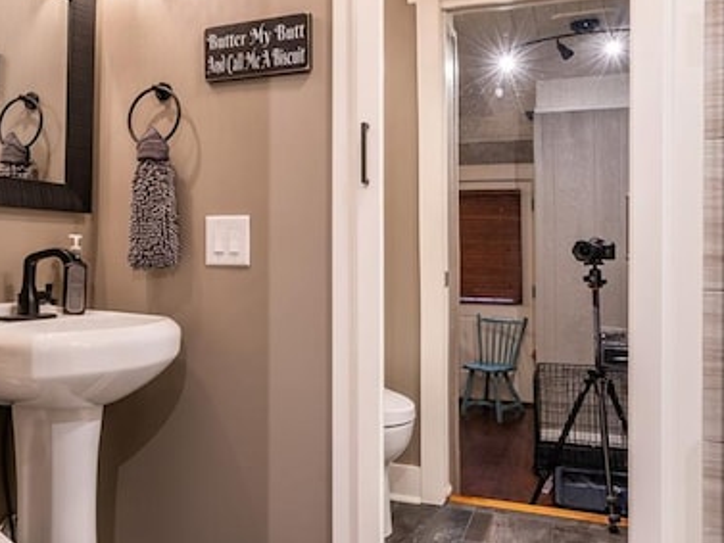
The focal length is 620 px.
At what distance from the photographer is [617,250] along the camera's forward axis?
1.73m

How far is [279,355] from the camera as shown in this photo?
1.62 meters

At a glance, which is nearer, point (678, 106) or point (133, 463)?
point (678, 106)

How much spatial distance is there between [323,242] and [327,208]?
9 cm

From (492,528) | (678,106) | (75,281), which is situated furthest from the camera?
(492,528)

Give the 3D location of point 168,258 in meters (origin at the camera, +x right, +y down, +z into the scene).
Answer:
(-0.53, -0.04, 1.66)

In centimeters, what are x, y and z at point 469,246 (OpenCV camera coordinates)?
(33, -8, 195)

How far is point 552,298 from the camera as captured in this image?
79.6 inches

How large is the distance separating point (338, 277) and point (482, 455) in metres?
0.86

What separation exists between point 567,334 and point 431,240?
569 mm

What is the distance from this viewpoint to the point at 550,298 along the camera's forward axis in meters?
2.03

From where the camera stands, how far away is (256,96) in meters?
1.63

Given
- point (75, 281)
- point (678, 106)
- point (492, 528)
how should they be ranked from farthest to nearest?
point (492, 528), point (75, 281), point (678, 106)

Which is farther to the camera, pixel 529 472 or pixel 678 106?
pixel 529 472

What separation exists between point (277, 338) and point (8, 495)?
0.83 metres

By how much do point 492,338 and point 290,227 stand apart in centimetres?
93

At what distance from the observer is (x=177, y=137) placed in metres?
1.71

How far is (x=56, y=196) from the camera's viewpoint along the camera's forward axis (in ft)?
5.43

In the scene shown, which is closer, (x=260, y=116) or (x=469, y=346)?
(x=260, y=116)

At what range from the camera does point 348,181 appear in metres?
1.56

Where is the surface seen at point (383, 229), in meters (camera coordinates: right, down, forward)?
(0.05, -0.11, 1.56)

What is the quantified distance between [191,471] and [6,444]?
1.60ft

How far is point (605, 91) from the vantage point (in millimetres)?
1774
